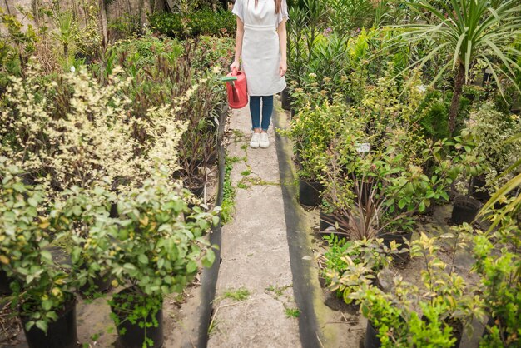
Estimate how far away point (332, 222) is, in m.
3.42
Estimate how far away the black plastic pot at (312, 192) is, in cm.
385.5
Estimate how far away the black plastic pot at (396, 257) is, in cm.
323.4
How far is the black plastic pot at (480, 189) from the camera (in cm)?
394.7
